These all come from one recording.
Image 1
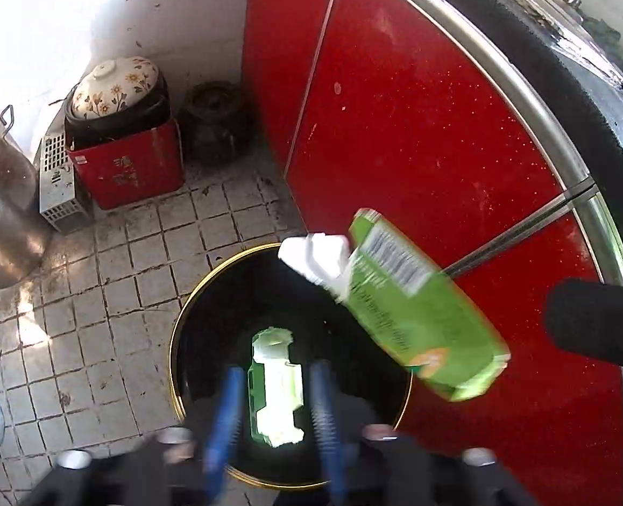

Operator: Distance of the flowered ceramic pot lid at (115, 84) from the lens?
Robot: 57.2 centimetres
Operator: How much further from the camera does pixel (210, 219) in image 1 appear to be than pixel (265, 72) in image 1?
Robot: 16.3 centimetres
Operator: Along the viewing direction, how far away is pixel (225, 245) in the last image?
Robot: 85.6 centimetres
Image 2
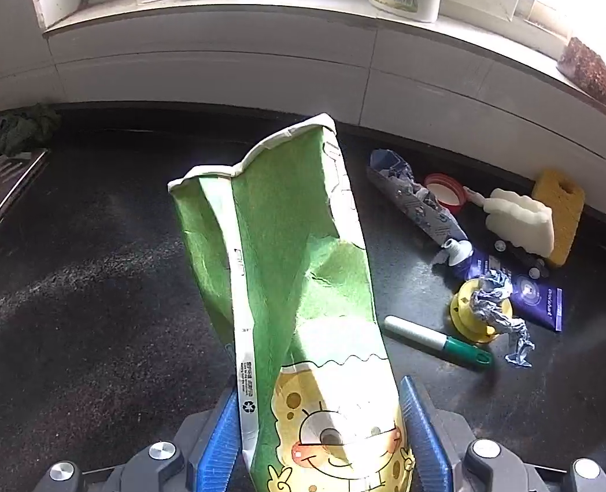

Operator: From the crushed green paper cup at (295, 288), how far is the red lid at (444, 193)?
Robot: 31.7 centimetres
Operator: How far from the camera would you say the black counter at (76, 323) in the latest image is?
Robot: 27.2 centimetres
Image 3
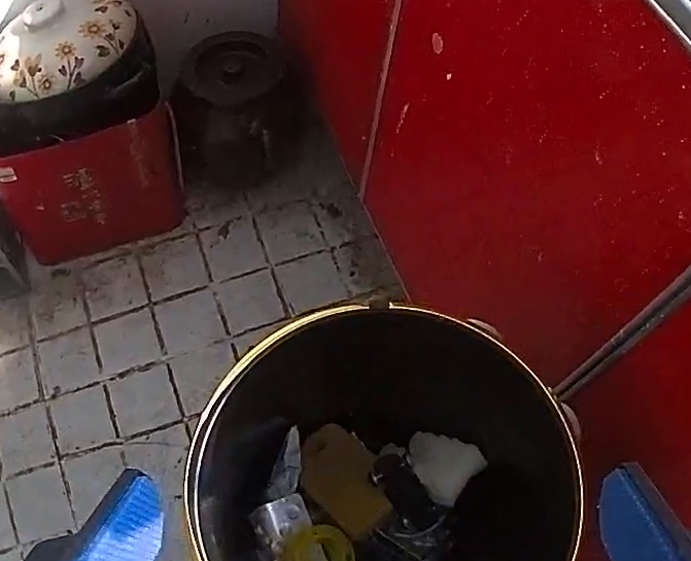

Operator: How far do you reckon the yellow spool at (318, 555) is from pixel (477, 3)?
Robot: 46.9 centimetres
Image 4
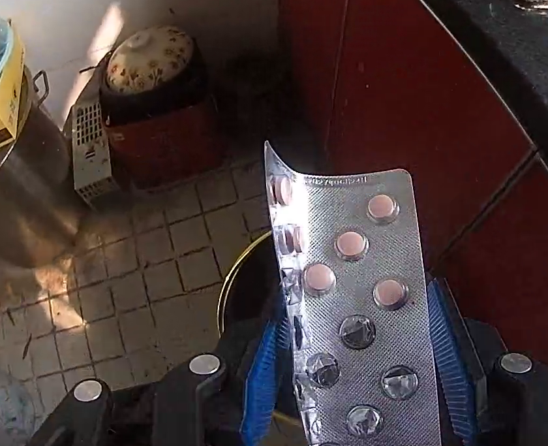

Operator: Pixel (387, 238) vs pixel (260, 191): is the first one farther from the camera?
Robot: No
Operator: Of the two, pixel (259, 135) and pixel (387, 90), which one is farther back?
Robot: Pixel (259, 135)
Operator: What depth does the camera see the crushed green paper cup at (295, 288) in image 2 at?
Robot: 10.9 centimetres
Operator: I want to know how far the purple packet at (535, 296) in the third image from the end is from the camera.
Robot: 29.7 centimetres
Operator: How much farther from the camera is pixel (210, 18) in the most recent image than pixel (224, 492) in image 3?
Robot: 54.2 centimetres
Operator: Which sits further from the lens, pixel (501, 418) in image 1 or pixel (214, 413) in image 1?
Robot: Pixel (501, 418) in image 1
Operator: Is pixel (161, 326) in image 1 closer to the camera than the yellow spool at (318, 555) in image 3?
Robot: No
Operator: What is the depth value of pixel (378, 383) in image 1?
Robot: 37.4 centimetres
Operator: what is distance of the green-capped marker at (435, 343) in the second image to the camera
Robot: 26.5 centimetres
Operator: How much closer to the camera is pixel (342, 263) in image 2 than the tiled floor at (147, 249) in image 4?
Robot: 91.6 centimetres
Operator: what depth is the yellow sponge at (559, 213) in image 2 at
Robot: 31.5 centimetres
